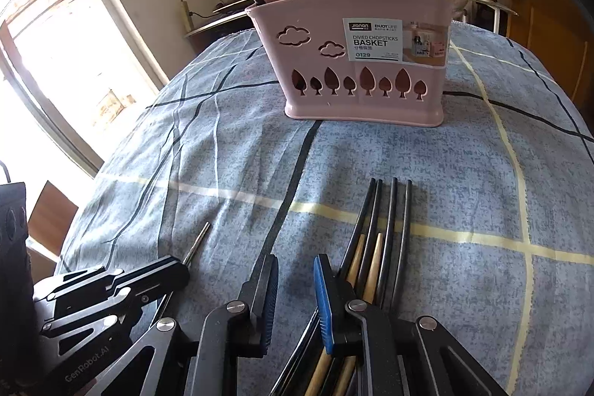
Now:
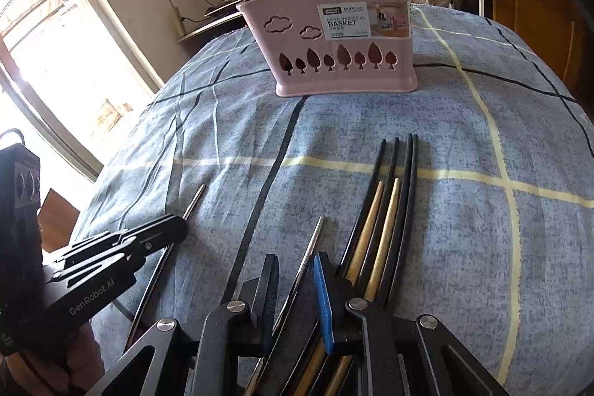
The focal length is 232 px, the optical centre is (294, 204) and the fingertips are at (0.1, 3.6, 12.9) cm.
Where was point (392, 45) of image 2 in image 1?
[424, 74]
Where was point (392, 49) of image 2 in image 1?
[423, 78]
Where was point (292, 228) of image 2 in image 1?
[300, 291]
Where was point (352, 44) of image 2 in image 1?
[378, 68]
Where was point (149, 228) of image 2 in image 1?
[145, 276]
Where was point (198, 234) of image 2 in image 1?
[196, 279]
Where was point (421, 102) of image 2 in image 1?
[448, 142]
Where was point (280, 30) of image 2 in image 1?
[295, 43]
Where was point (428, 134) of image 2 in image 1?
[454, 185]
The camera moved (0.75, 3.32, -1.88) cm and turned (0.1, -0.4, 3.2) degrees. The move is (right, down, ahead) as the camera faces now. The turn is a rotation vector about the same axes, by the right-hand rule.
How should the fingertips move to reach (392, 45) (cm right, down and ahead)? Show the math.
In image 1: (424, 74)
Lens distortion: large, but it has little effect on this depth
Corrected for the turn = (424, 74) rotated by (-0.1, 0.4, -3.2) degrees = (419, 67)
Disparity in x = 419 - 392 = 27 px
Pixels from centre = 419 - 294 = 125 px
Depth = (focal length × move right - pixels from centre × move ahead) / disparity = (232 × 0.75 - 125 × (-1.88)) / 27 = (174 - (-235)) / 27 = 409 / 27 = 15.1 cm
Right of the camera ≈ 8.5 cm
Down from the camera ≈ -13.6 cm
From the fingertips = (right, down, depth) - fingertips = (8.5, -13.6, 15.1) - (0.1, 3.6, 12.9) = (8.4, -17.2, 2.2) cm
Between the fingers? no
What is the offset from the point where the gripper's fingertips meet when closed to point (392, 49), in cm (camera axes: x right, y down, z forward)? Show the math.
In image 1: (423, 78)
Lens distortion: large, but it has little effect on this depth
Corrected for the turn = (423, 78) rotated by (-0.1, 0.4, -3.2) degrees = (418, 71)
Disparity in x = 418 - 392 = 26 px
Pixels from centre = 418 - 294 = 124 px
Depth = (focal length × move right - pixels from centre × move ahead) / disparity = (232 × 0.75 - 124 × (-1.88)) / 26 = (174 - (-233.12)) / 26 = 407.12 / 26 = 15.7 cm
Right of the camera ≈ 8.7 cm
Down from the camera ≈ -13.7 cm
From the fingertips = (right, down, depth) - fingertips = (8.7, -13.7, 15.7) - (0.1, 3.6, 12.9) = (8.6, -17.3, 2.8) cm
Between the fingers? no
